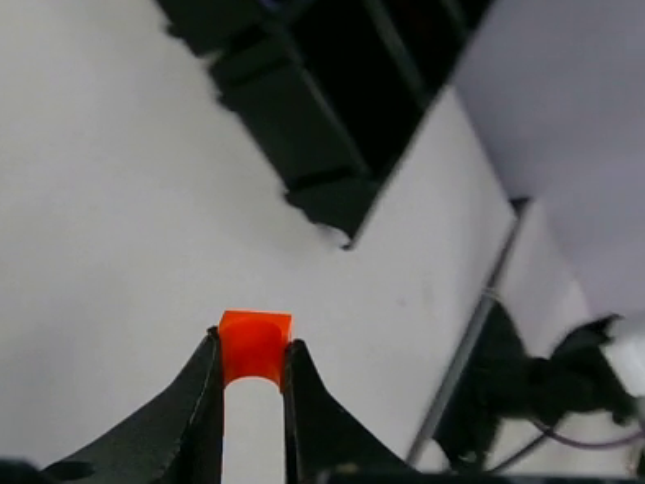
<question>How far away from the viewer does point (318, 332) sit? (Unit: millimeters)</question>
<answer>500 mm</answer>
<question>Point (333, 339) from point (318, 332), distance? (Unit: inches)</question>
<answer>0.7 in</answer>
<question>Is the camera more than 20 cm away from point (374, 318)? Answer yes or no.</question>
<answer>Yes</answer>
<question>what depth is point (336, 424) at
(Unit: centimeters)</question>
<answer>9.3 cm</answer>
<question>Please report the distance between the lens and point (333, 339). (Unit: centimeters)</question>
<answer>51.2 cm</answer>
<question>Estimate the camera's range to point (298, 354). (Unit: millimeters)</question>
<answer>130 mm</answer>
